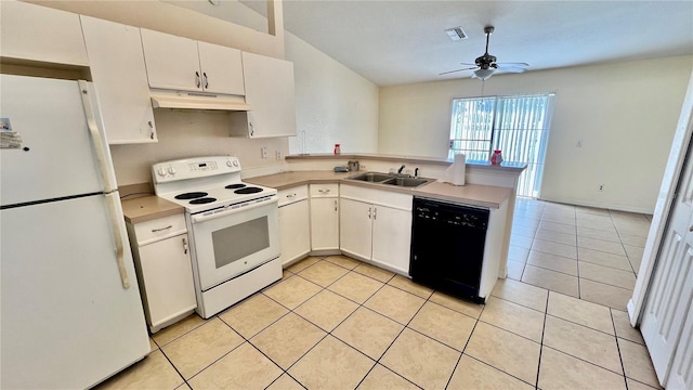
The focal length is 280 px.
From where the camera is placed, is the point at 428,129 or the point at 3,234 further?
the point at 428,129

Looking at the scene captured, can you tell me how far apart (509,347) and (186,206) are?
2388mm

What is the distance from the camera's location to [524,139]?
5.46 metres

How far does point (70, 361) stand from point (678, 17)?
5.91 m

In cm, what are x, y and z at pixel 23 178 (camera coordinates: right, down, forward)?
(-142, -7, 121)

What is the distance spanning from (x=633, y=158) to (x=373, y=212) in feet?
16.0

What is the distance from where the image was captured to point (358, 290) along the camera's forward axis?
97.1 inches

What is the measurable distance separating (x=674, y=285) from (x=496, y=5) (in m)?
2.96

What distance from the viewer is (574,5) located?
286 centimetres

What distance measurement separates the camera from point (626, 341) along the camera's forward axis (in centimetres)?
185

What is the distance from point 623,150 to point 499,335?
4.71 metres

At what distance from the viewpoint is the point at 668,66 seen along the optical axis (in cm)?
406

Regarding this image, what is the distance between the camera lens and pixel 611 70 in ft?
14.6

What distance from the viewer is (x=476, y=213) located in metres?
2.05

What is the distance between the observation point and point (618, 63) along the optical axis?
14.4 ft

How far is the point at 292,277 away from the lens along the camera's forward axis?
106 inches

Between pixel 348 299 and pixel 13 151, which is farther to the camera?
pixel 348 299

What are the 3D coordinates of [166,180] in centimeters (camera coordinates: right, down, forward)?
(-145, -12, 221)

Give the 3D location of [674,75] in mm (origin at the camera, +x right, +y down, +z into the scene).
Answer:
(4805, -1755, 4043)

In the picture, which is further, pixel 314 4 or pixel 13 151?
pixel 314 4

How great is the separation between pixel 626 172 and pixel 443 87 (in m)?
3.65

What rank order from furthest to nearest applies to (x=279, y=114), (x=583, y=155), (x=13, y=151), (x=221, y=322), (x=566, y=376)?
(x=583, y=155) > (x=279, y=114) > (x=221, y=322) > (x=566, y=376) > (x=13, y=151)

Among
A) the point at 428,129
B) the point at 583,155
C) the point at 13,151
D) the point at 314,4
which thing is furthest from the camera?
the point at 428,129
